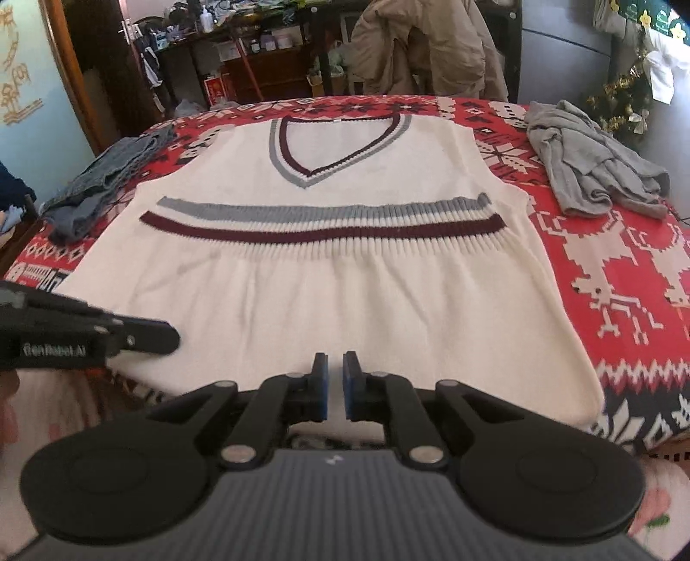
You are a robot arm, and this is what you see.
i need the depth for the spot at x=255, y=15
123.1 cm
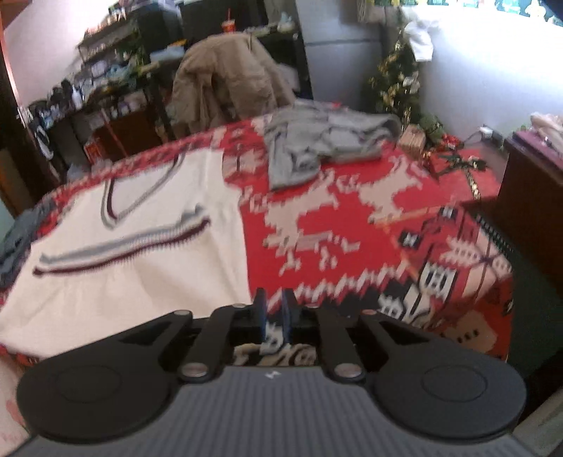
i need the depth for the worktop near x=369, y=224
25.4 cm
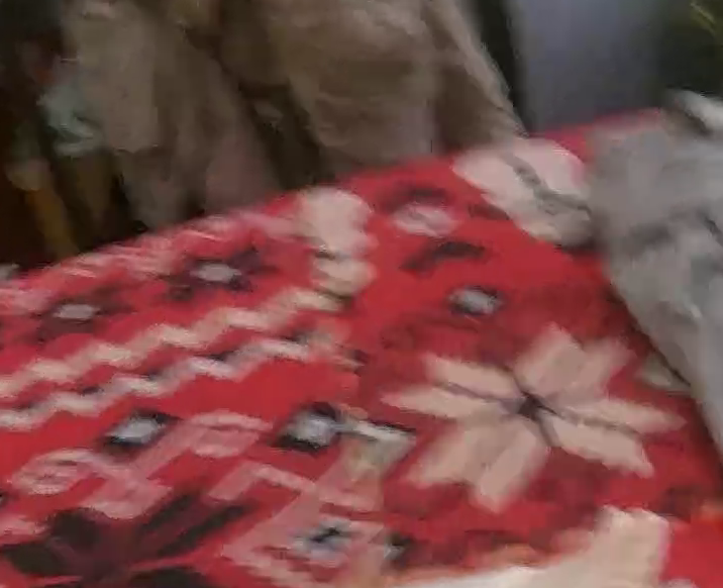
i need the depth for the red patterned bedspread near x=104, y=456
27.4 cm
